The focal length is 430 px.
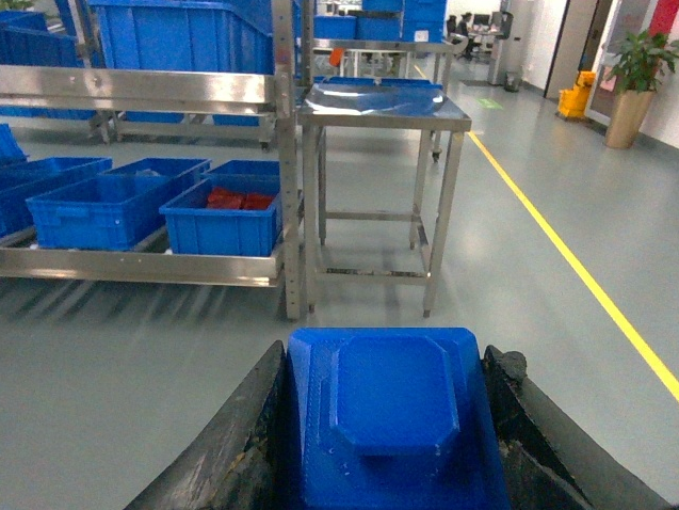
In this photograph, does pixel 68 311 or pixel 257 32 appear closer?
pixel 257 32

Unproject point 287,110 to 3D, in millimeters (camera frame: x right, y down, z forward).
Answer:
(-153, -425, 1280)

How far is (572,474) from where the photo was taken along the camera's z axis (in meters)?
0.062

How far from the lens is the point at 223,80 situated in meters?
1.122

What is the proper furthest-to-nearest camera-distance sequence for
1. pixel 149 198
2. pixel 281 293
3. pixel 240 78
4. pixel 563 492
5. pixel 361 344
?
pixel 281 293 > pixel 149 198 > pixel 240 78 > pixel 361 344 > pixel 563 492

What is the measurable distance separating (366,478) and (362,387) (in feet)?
0.049

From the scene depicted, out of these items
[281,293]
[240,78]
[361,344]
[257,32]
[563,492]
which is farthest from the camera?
[281,293]

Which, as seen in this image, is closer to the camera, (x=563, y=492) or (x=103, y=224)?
(x=563, y=492)

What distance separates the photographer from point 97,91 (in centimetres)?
114.3

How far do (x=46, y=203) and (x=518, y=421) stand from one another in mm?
1655

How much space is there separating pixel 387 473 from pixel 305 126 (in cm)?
138.2

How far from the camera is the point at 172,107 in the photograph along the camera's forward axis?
115.9cm

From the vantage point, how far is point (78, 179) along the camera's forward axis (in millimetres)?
1917

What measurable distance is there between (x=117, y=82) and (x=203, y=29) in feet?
0.867

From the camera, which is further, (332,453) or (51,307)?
(51,307)

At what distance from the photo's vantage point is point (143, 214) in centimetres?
154.0

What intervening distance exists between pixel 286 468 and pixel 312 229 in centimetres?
151.4

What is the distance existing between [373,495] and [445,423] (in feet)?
0.056

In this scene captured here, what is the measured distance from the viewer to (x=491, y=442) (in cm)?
10.5

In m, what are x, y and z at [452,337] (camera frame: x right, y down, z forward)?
(0.023, 0.017, 0.087)

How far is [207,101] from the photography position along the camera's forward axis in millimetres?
1149

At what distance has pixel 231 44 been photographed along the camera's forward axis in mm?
1124

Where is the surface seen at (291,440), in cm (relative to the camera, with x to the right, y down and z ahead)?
(-0.9, 3.4, 7.9)
